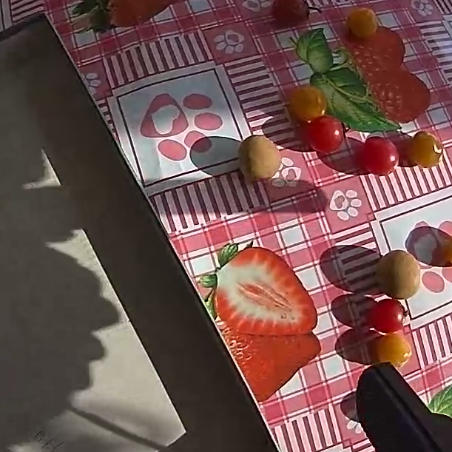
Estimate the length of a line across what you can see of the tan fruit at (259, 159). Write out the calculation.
Actual size: about 2.6 cm
Endpoints: (257, 135), (262, 180)
Size in the image = sqrt((262 - 257)^2 + (180 - 135)^2) = 45 px
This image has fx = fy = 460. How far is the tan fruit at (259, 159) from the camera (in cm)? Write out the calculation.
Distance from the camera = focal length * actual size / size in the image = 460 * 2.6 / 45 = 26.6 cm
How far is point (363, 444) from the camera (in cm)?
23.3
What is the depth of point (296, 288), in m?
0.252
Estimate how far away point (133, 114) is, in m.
0.277
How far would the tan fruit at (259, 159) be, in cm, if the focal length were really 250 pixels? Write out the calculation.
Distance from the camera = focal length * actual size / size in the image = 250 * 2.6 / 45 = 14.4 cm
